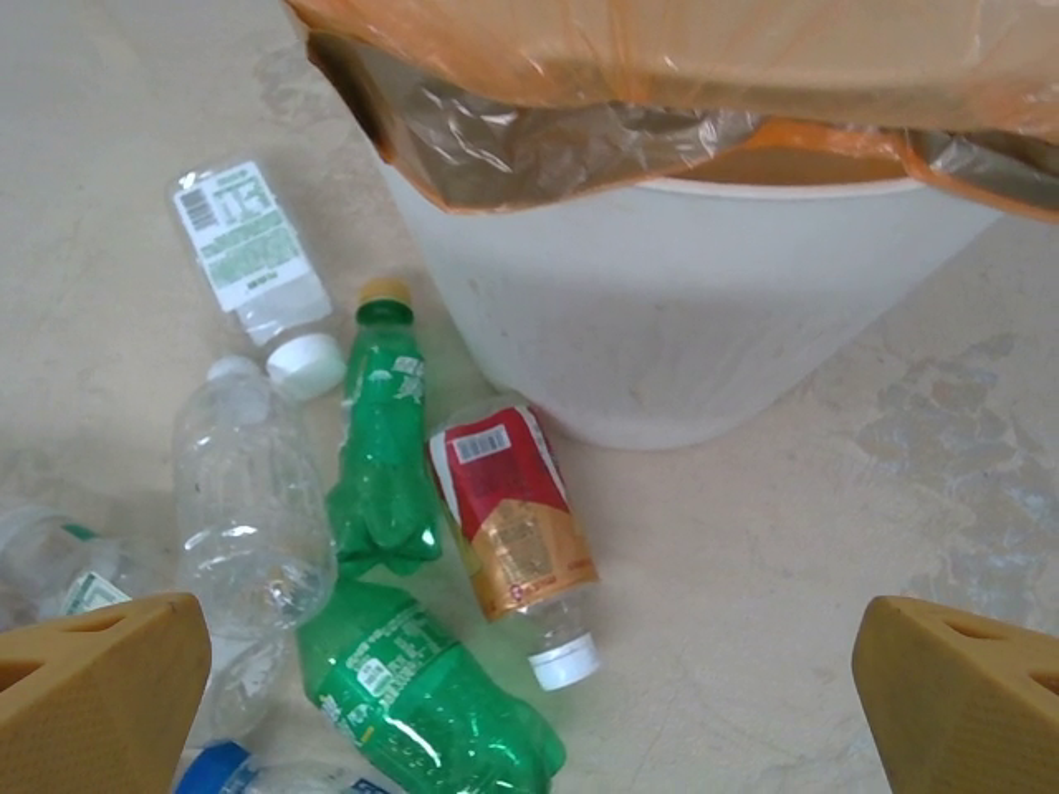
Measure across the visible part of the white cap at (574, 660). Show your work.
Actual size ≈ 2.8 cm
Endpoints: (537, 676), (595, 652)
Apparent size = sqrt((595 - 537)^2 + (676 - 652)^2) = 63 px
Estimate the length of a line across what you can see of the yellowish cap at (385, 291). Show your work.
Actual size ≈ 2.7 cm
Endpoints: (359, 291), (409, 292)
Apparent size = sqrt((409 - 359)^2 + (292 - 291)^2) = 50 px
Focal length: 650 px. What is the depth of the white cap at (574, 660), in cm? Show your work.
Distance from the camera = focal length * actual size / apparent size = 650 * 2.8 / 63 = 28.9 cm
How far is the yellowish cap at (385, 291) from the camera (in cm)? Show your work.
Distance from the camera = focal length * actual size / apparent size = 650 * 2.7 / 50 = 35.1 cm
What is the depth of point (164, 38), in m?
0.490
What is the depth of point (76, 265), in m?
0.421
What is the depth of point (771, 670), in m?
0.317
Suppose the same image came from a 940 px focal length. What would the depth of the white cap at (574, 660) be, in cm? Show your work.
Distance from the camera = focal length * actual size / apparent size = 940 * 2.8 / 63 = 41.8 cm
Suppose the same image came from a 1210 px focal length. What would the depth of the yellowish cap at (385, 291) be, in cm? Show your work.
Distance from the camera = focal length * actual size / apparent size = 1210 * 2.7 / 50 = 65.3 cm
